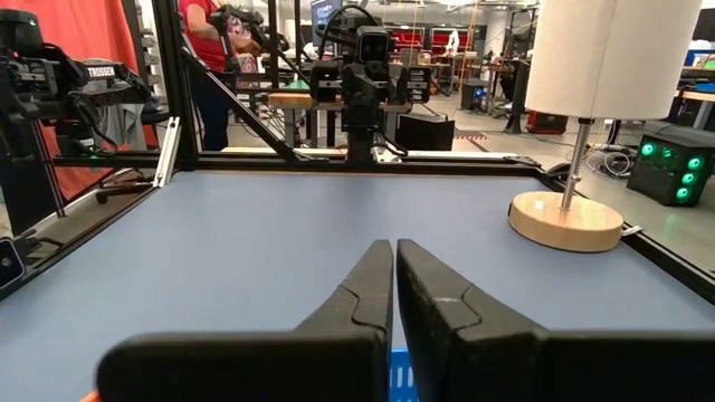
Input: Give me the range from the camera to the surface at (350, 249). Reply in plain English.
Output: The camera is 46 cm from the surface at (350, 249).
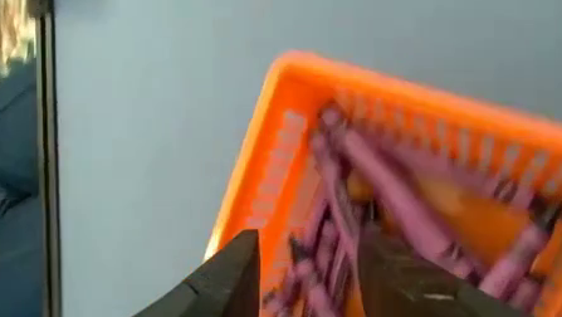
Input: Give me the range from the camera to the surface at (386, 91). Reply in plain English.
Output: The camera is 12 cm from the surface at (386, 91).
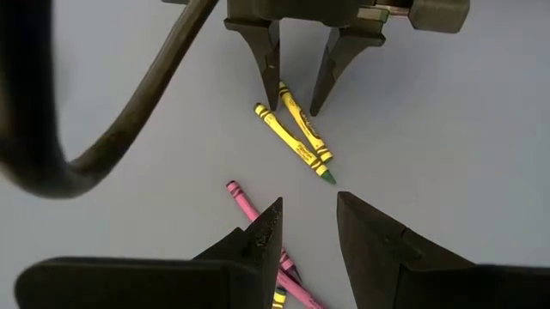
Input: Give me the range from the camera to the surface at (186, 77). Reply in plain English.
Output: The camera is 25 cm from the surface at (186, 77).
